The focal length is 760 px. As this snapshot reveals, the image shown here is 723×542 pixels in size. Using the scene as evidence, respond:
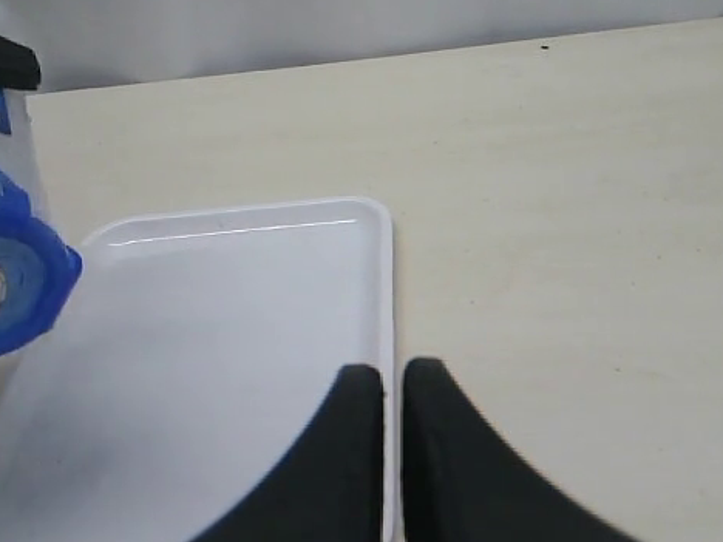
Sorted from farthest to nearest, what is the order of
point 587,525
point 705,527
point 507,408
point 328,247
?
point 328,247 > point 507,408 > point 705,527 > point 587,525

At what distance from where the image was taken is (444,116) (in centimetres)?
56.2

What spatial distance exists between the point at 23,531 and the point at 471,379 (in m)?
0.204

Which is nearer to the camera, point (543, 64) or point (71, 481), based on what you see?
point (71, 481)

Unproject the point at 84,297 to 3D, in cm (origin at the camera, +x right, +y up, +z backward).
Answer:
(-16.0, -1.5, -44.3)

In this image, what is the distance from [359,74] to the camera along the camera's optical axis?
640mm

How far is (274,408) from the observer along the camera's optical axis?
36.3 centimetres

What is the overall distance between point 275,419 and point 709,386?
0.194 m

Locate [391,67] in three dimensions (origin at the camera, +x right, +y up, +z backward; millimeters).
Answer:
(26, 174, -643)

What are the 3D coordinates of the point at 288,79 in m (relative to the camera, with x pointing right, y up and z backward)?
(-0.063, 0.165, -0.651)

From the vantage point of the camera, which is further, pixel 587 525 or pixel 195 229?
pixel 195 229

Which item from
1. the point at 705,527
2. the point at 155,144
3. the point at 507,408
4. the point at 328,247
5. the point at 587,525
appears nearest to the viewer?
the point at 587,525

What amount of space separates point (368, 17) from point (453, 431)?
604mm

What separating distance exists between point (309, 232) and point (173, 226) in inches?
3.52

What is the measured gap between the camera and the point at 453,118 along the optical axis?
558 millimetres

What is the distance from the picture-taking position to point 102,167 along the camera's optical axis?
56.8cm

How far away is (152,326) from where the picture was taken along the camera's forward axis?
0.417 metres

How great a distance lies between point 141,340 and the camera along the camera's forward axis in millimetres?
409

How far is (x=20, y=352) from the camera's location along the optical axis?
41.4 cm

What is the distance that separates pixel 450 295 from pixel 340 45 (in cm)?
34.2

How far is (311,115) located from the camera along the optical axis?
0.593m

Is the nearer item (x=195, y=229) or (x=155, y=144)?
(x=195, y=229)

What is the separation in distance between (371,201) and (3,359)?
8.85 inches
